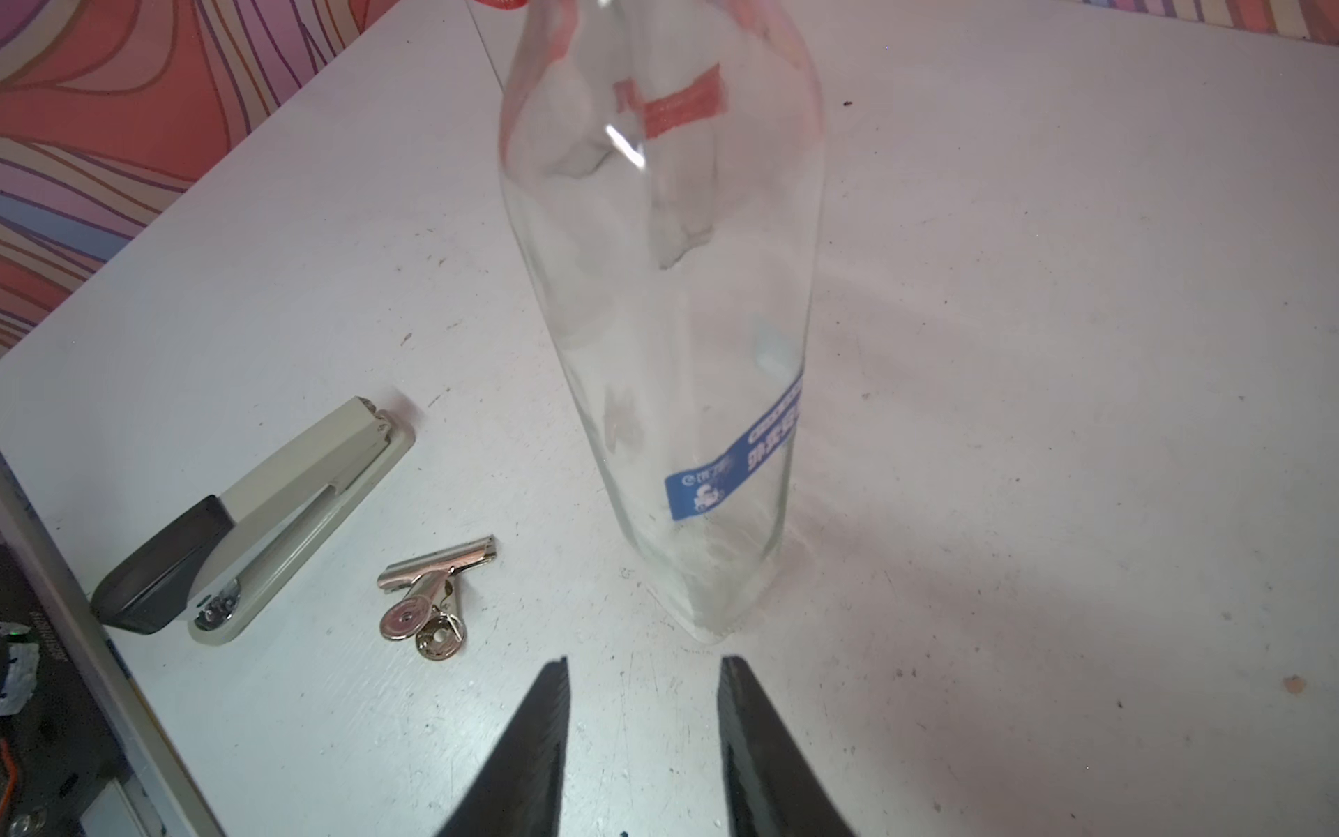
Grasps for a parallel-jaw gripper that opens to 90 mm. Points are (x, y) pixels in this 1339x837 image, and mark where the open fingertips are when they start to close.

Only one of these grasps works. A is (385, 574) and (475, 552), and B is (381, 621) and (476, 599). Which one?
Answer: B

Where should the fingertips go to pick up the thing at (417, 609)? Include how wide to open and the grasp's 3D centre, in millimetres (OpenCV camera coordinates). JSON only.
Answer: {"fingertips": [[370, 635], [487, 575]], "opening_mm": 67, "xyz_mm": [-114, 92, 247]}

